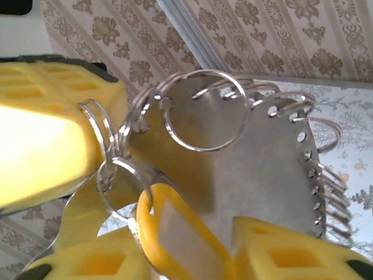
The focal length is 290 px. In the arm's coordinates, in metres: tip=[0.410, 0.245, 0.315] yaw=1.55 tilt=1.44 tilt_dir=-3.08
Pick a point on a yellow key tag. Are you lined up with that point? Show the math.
Yellow key tag: pixel (181, 239)
Going straight down, the gripper lands at: (197, 230)
Offset right in the image ≈ 0.005 m (as if seen from straight overhead; perspective puts the point's pixel left of the landing spot)
Offset up in the image ≈ -0.013 m
Image right, in the arm's axes = (cos(yaw), sin(yaw)) = (cos(1.55), sin(1.55)) = (0.021, 1.000)
Image up, in the arm's axes = (-sin(yaw), cos(yaw)) = (-1.000, 0.021)
Move = offset right × image right + offset up × image up = 0.005 × (0.021, 1.000) + (-0.013) × (-1.000, 0.021) = (0.013, 0.005) m
Goal = tip + move = (0.410, 0.245) + (0.013, 0.005) = (0.423, 0.250) m
Length of the move = √(0.013² + 0.005²) = 0.014 m
Lined up (within 0.02 m)? 0.014 < 0.02, so yes
